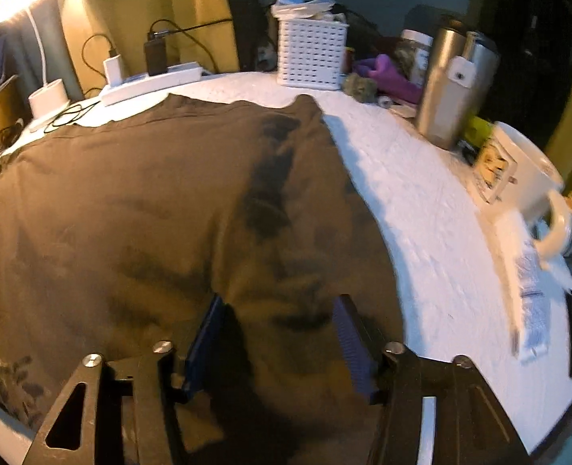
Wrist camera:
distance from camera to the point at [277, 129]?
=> About 0.215 meters.
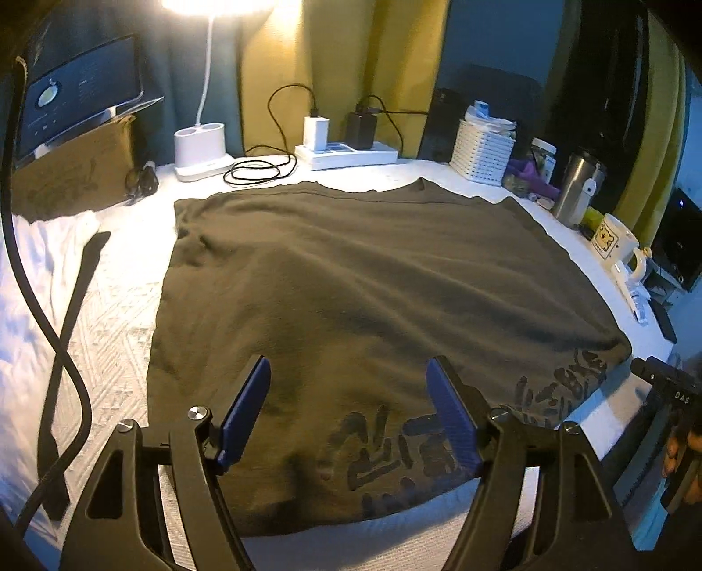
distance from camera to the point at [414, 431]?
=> About 0.138 meters.
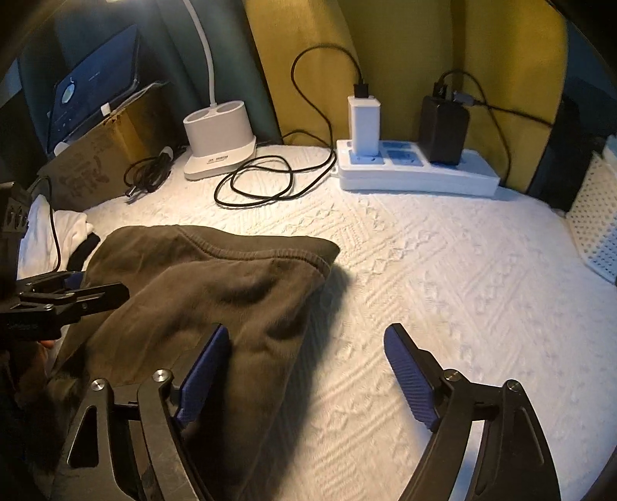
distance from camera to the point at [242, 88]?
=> About 0.254 meters.
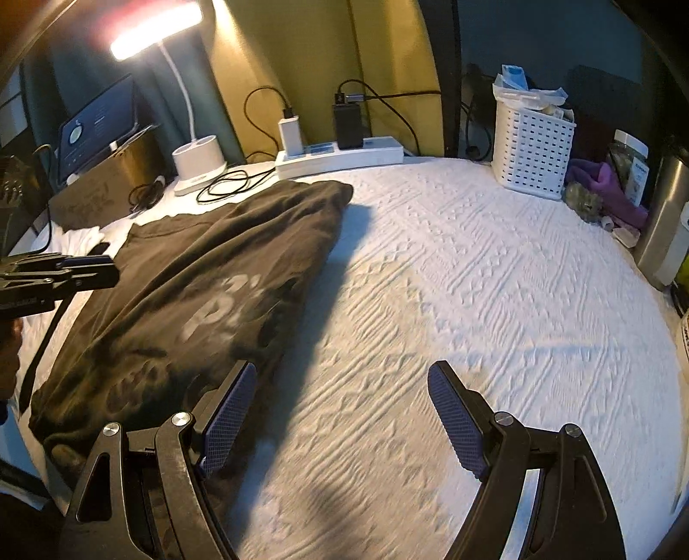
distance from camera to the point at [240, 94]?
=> About 0.310 meters.
